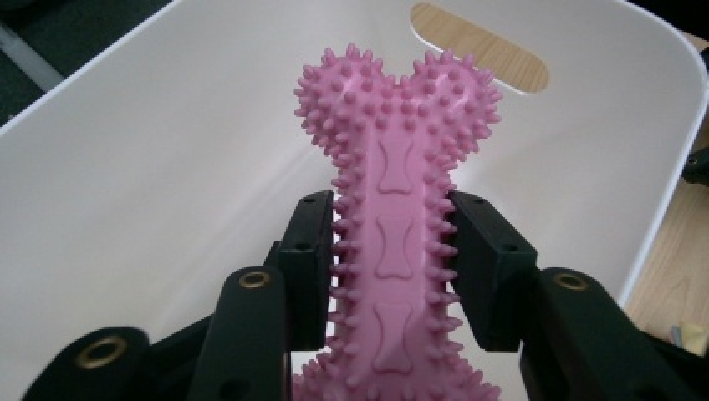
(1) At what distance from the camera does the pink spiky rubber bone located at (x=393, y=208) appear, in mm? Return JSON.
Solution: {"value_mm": 88}
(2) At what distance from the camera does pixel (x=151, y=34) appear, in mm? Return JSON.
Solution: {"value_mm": 140}
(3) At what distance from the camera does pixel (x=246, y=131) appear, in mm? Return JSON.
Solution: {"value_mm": 217}
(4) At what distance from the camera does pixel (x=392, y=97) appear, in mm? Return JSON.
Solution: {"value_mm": 97}
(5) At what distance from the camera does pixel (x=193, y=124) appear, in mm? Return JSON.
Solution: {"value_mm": 182}
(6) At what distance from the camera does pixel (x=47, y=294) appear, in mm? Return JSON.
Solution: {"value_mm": 160}
